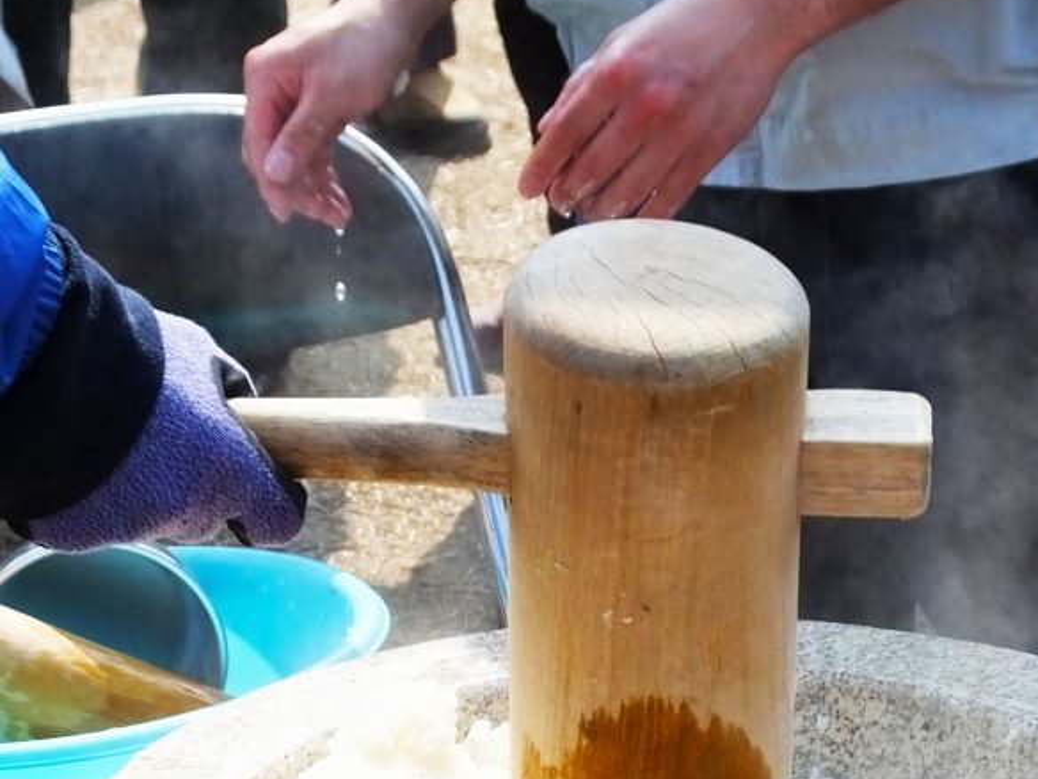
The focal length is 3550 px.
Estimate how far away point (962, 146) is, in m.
1.89
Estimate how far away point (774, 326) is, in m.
1.40
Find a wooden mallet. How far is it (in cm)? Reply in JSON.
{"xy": [646, 598], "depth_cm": 140.2}
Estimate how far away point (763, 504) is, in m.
1.41
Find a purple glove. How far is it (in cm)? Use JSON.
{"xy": [185, 466], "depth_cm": 146.4}
